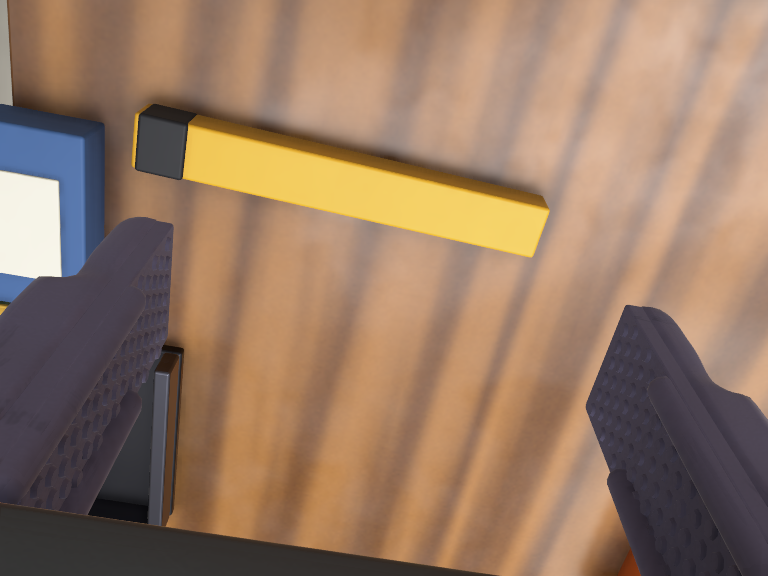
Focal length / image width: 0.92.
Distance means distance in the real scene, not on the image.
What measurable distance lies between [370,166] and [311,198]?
0.117ft

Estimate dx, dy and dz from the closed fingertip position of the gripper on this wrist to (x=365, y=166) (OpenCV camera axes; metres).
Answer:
(-0.011, -0.070, 0.213)

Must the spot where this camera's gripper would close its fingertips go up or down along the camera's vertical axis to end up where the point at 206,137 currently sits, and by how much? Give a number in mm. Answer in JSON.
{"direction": "up", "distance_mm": 84}

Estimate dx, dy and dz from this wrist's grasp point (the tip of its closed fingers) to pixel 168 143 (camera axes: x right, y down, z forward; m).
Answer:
(-0.111, -0.080, 0.207)

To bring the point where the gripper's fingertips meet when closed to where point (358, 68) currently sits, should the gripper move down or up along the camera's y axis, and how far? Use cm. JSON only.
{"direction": "up", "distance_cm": 12.0}

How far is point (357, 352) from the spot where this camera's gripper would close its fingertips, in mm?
294

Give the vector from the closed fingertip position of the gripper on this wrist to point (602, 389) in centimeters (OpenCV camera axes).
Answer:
(4.6, 1.5, 0.1)

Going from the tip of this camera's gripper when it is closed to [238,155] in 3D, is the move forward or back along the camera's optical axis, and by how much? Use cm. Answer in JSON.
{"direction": "forward", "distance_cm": 21.1}

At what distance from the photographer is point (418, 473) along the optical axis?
1.605ft

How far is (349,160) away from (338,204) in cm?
2.4

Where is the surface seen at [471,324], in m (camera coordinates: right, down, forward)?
(0.054, 0.022, 0.434)

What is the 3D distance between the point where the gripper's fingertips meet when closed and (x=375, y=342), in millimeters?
289

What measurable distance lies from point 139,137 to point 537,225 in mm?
211

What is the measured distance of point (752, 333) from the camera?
0.433 m

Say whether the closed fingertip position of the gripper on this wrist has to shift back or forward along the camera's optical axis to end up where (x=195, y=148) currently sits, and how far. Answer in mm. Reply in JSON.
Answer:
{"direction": "forward", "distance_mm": 210}

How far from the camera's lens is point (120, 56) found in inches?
14.35

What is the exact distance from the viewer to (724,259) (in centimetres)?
41.0

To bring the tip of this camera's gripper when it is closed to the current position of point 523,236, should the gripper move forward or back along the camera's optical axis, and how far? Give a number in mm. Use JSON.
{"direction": "forward", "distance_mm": 229}

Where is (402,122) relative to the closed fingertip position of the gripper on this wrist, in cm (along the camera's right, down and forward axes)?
(0.8, -9.5, 22.4)

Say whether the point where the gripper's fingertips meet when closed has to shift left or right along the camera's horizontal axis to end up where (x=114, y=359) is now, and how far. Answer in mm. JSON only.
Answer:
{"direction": "left", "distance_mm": 46}
